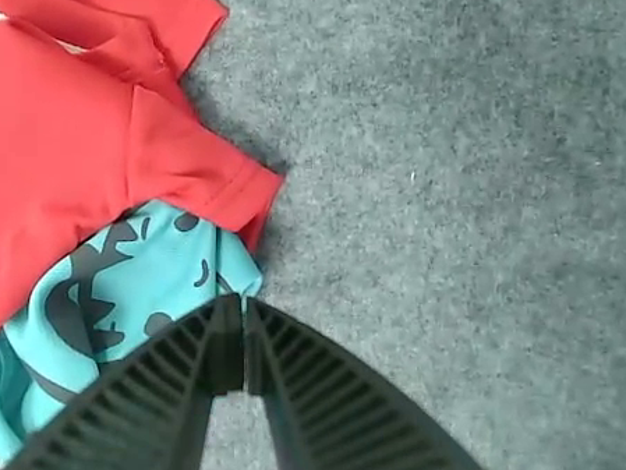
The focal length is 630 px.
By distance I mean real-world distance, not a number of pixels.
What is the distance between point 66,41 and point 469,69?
0.163 m

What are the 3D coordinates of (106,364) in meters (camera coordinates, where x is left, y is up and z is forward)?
(0.073, -0.046, 0.222)

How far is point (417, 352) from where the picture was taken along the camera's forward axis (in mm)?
270

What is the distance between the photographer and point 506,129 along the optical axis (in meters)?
0.258

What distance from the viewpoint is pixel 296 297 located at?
0.884ft

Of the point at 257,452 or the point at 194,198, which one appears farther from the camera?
the point at 257,452

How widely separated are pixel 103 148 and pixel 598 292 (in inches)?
7.99

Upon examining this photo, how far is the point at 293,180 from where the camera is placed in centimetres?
26.4

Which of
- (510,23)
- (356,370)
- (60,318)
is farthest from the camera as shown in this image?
(510,23)

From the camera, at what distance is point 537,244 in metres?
0.263

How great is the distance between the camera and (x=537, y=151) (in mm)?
259

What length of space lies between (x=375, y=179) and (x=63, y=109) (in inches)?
4.92

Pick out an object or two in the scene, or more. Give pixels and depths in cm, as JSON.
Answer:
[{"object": "teal shirt", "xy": [128, 287], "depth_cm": 23.3}]

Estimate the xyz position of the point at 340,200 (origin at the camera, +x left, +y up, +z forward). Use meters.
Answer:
(-0.012, 0.015, 0.264)

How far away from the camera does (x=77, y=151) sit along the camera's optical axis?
0.731ft

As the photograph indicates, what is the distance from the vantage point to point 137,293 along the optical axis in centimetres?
23.3

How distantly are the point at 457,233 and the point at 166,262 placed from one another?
11.9 cm

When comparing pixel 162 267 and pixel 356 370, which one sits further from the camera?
pixel 162 267
